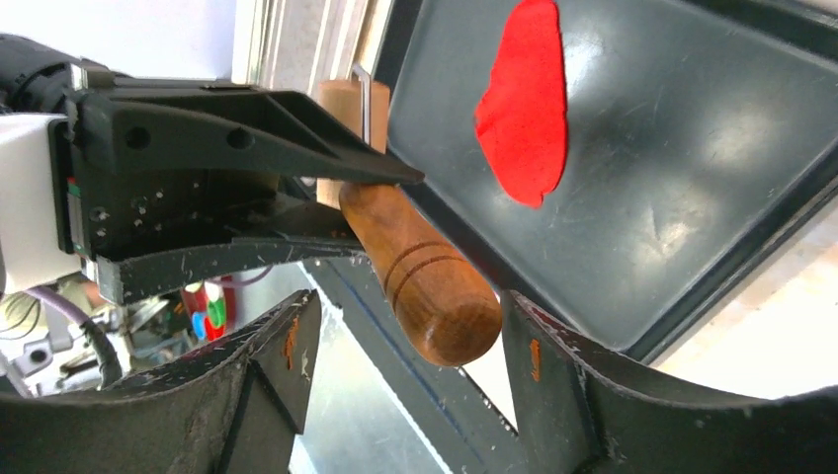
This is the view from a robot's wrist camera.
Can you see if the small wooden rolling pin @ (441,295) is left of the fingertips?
Nope.
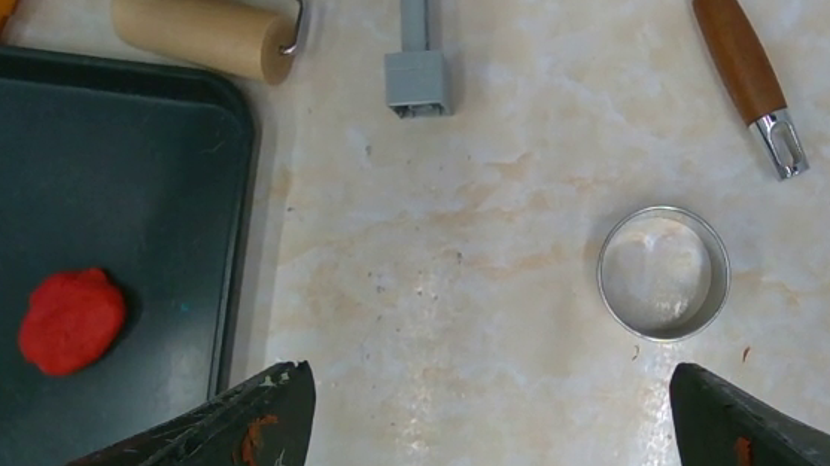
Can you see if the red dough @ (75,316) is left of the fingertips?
Yep.
